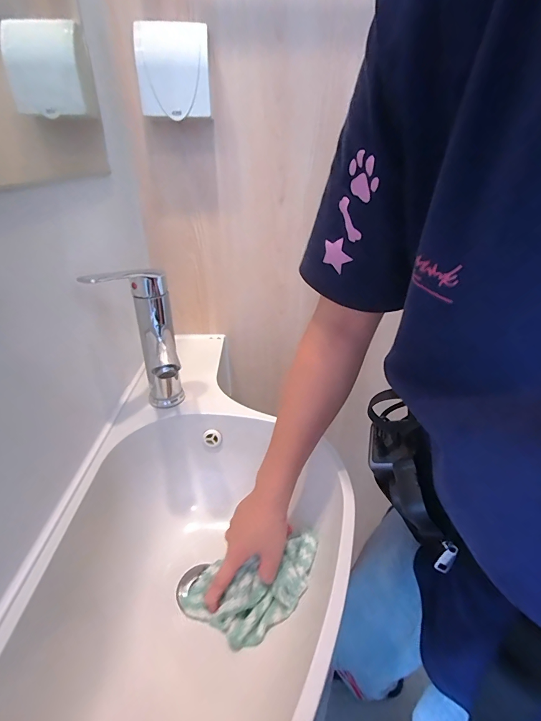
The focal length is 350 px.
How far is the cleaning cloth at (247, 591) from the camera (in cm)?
39.9
